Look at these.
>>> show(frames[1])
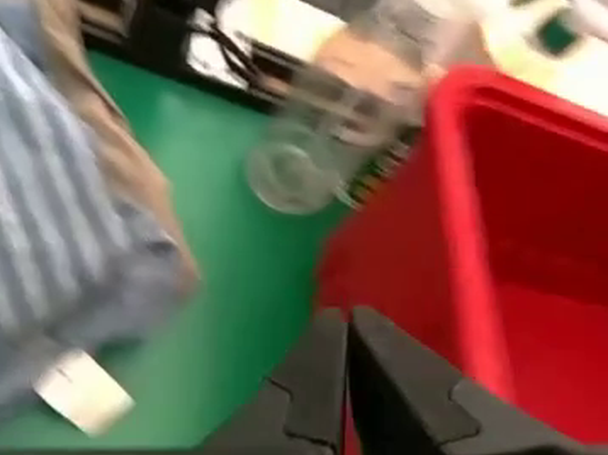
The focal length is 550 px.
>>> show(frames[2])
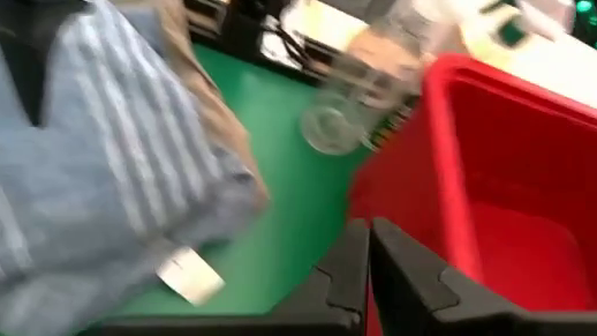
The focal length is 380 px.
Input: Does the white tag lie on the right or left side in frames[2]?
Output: left
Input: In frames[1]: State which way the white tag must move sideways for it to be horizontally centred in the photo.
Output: right
